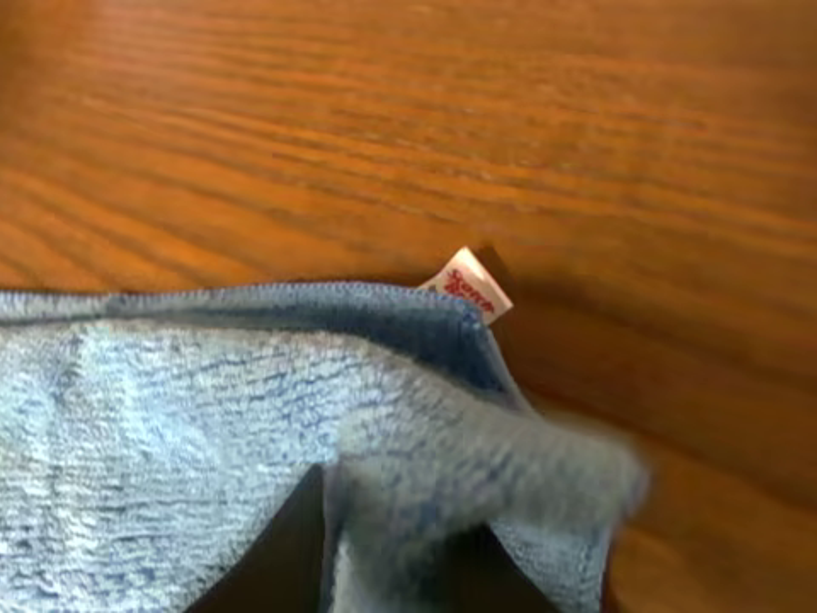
If the image were rotated a full 360 degrees, which side would the blue cloth at column 84, row 435 be on, left or right? Answer in JSON.

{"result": "left"}

The blue cloth at column 84, row 435 never gets reached by a sideways scan starting at the image centre if the scan goes which way, right or left? Answer in JSON.

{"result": "right"}

